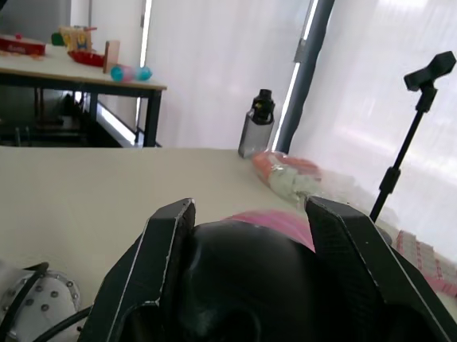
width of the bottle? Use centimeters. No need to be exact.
9
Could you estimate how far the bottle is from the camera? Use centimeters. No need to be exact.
92
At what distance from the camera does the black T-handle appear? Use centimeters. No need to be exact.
6
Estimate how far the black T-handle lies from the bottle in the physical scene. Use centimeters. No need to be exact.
89
